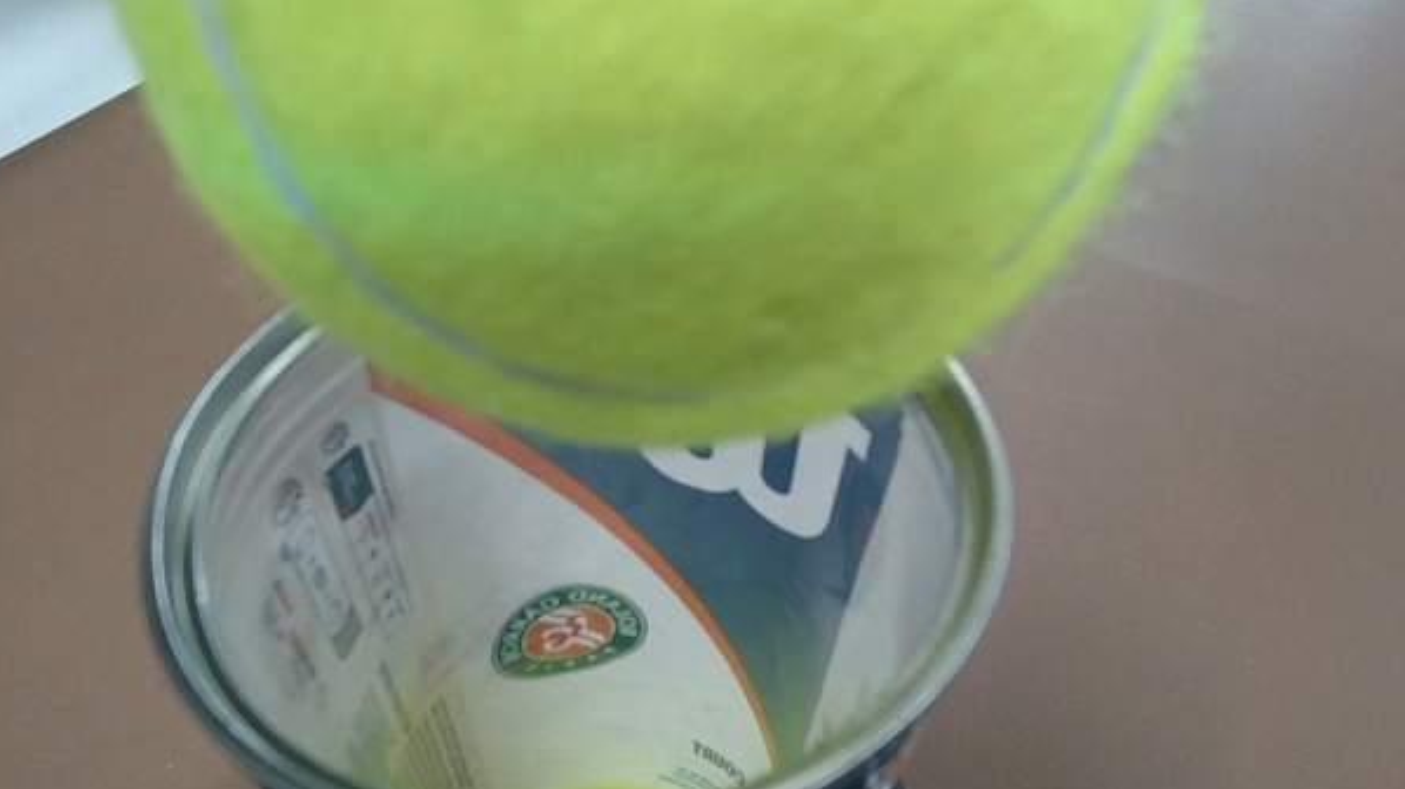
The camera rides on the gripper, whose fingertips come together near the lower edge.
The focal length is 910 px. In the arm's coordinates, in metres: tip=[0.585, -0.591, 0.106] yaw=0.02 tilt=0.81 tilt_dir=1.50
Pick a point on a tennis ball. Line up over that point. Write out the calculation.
Tennis ball: pixel (635, 153)
Where the gripper would land: (603, 783)
Gap right in the picture ≈ -0.002 m
Gap up in the picture ≈ 0.003 m
Picture right, in the arm's axes = (cos(yaw), sin(yaw)) = (cos(0.02), sin(0.02)) = (1.000, 0.020)
Picture up, in the arm's axes = (-sin(yaw), cos(yaw)) = (-0.020, 1.000)
Move = gap right * picture right + gap up * picture up = -0.002 * (1.000, 0.020) + 0.003 * (-0.020, 1.000) = (-0.002, 0.003) m
Target = tip + move = (0.585, -0.591) + (-0.002, 0.003) = (0.583, -0.588) m
Distance to move = sqrt((-0.002)^2 + 0.003^2) = 0.004 m
Lined up to begin with (within 0.02 m)? 0.004 < 0.02, so yes
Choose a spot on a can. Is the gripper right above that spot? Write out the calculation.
Can: pixel (583, 700)
Where the gripper would land: (603, 783)
Gap right in the picture ≈ -0.004 m
Gap up in the picture ≈ 0.027 m
Picture right, in the arm's axes = (cos(yaw), sin(yaw)) = (cos(0.02), sin(0.02)) = (1.000, 0.020)
Picture up, in the arm's axes = (-sin(yaw), cos(yaw)) = (-0.020, 1.000)
Move = gap right * picture right + gap up * picture up = -0.004 * (1.000, 0.020) + 0.027 * (-0.020, 1.000) = (-0.005, 0.027) m
Target = tip + move = (0.585, -0.591) + (-0.005, 0.027) = (0.580, -0.564) m
Distance to move = sqrt((-0.005)^2 + 0.027^2) = 0.027 m
Lined up (within 0.02 m)? 0.027 >= 0.02, so no
